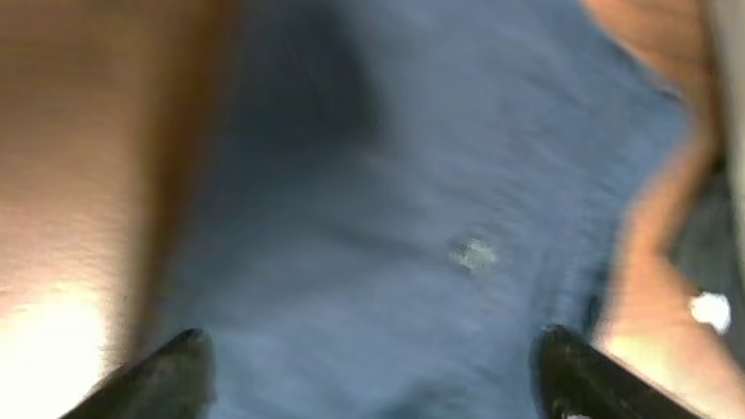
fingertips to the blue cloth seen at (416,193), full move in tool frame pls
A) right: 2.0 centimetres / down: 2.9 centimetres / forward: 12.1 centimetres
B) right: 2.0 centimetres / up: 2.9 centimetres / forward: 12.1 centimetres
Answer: A
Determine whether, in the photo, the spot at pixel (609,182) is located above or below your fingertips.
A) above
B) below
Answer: A
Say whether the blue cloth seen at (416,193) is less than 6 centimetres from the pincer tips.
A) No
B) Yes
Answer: A
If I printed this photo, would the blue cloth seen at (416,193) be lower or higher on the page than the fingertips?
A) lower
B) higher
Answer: B
